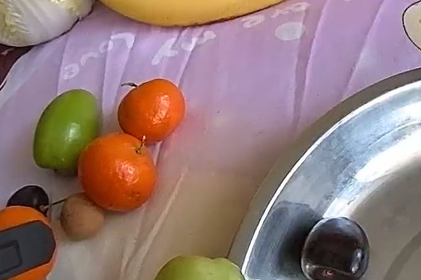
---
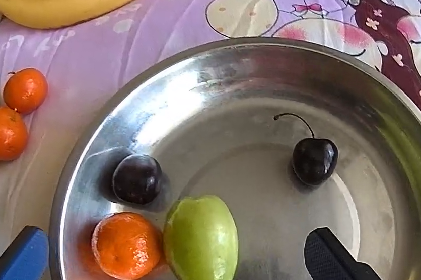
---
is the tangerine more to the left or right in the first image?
Left

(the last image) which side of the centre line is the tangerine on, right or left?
Left

